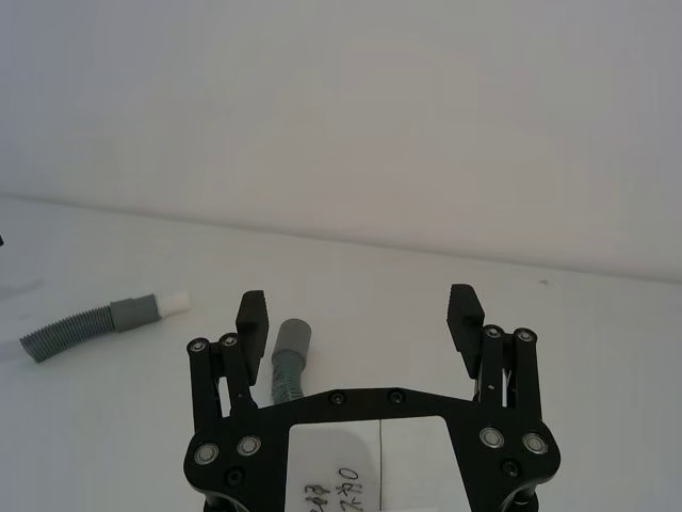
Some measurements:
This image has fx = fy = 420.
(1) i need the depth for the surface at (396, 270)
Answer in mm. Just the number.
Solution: 453
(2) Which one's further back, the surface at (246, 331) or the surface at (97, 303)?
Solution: surface at (97, 303)
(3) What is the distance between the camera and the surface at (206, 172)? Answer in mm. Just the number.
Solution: 501
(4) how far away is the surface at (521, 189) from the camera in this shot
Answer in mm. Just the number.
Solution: 439
